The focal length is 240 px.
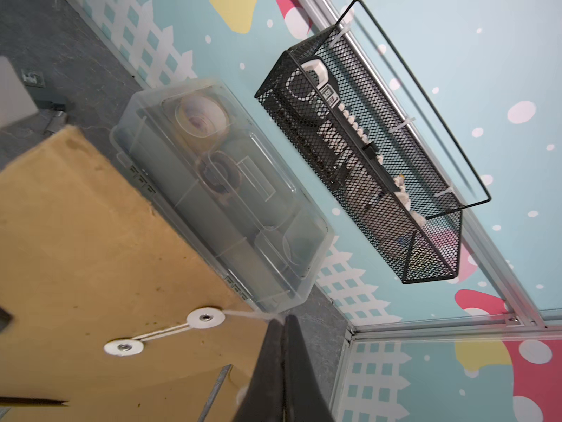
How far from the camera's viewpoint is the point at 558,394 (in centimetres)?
42.6

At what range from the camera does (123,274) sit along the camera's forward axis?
129mm

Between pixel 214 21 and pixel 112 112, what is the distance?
284 millimetres

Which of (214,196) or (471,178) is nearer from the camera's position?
(214,196)

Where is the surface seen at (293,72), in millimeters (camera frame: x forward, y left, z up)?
(288, -16, 160)

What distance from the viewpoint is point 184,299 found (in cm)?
14.5

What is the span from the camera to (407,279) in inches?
15.23

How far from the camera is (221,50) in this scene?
0.491 metres

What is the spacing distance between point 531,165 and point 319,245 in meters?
0.369

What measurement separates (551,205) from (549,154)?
0.296 ft

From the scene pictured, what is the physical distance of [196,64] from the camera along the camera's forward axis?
0.531 meters

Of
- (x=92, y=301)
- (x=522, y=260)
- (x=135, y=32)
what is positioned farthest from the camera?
(x=135, y=32)

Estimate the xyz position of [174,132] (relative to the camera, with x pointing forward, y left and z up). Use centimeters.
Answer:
(35.7, 16.1, 11.1)

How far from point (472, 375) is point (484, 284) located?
7.48 inches

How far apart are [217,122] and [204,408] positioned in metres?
0.481

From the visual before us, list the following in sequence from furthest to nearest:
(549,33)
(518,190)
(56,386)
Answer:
1. (518,190)
2. (549,33)
3. (56,386)

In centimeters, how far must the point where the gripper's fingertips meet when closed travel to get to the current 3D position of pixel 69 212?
10.5

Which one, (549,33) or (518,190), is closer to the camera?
(549,33)

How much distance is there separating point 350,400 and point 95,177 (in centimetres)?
82.2

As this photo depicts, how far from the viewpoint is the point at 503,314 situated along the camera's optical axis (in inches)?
21.22

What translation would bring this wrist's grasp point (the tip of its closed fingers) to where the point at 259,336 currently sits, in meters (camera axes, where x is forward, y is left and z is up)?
(0.066, 0.016, -0.031)

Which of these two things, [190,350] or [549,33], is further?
[549,33]

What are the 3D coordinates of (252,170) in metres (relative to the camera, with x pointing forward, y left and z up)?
(0.428, 0.052, 0.070)

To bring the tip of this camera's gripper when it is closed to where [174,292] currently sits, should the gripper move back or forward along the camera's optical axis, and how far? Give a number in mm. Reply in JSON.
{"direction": "forward", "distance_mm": 45}

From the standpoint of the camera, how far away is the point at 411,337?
67.5 centimetres

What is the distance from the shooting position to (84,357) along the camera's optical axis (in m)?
0.175

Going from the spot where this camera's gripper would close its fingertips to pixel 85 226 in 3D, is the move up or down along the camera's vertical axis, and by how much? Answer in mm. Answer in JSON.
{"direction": "up", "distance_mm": 41}
